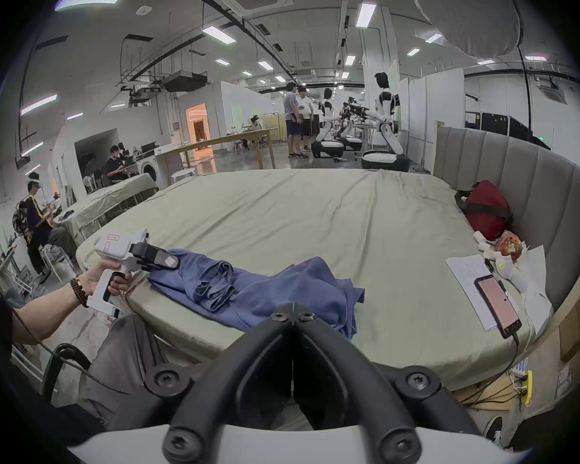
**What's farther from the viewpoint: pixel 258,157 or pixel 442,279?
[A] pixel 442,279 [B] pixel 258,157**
[B]

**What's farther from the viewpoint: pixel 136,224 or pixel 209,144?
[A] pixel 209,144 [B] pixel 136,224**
[A]

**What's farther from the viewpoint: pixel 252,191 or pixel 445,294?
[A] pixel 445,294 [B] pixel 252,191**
[B]

